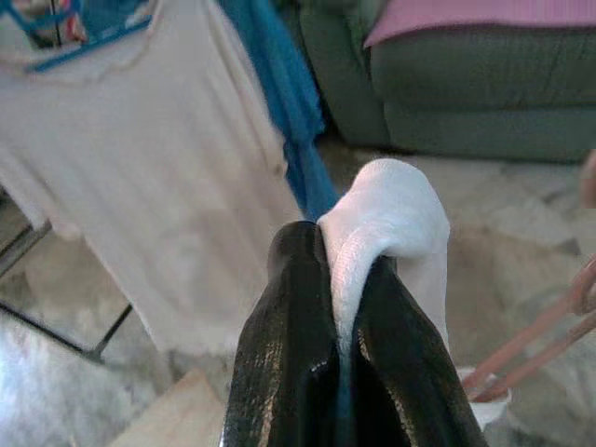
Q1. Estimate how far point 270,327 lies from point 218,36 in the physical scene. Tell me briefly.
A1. As the crow flies, point 218,36 to point 270,327 is 56.8 centimetres.

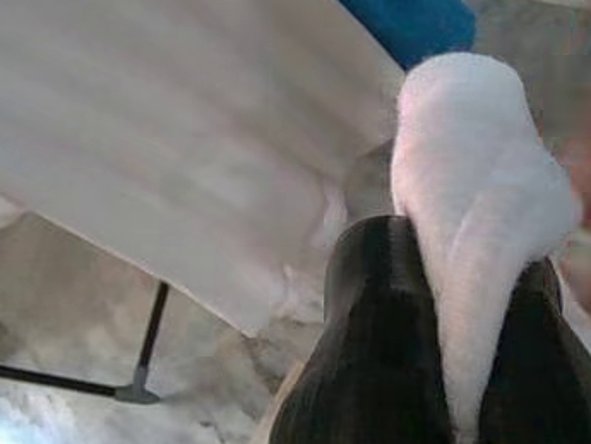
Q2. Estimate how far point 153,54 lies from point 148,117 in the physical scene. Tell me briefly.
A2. As the crow flies, point 148,117 to point 153,54 is 6.5 centimetres.

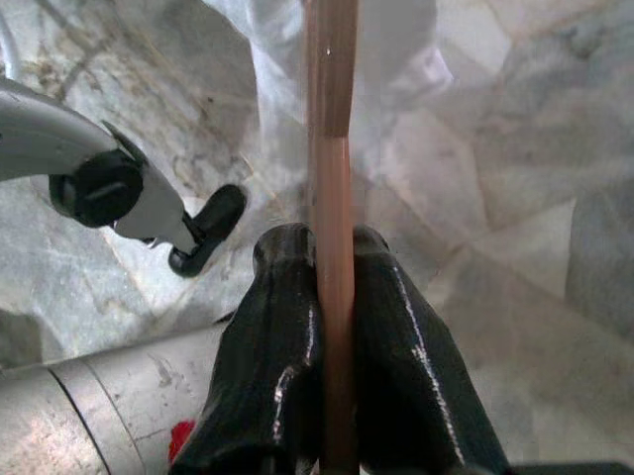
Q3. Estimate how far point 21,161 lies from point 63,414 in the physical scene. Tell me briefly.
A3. As the crow flies, point 63,414 to point 21,161 is 23.3 centimetres.

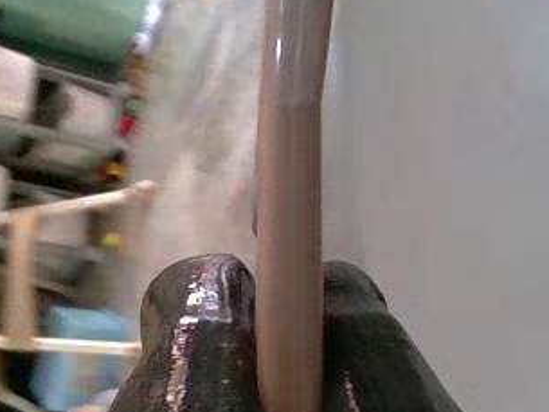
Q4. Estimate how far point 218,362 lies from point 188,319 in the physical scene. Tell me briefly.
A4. As the crow flies, point 188,319 to point 218,362 is 0.8 centimetres.

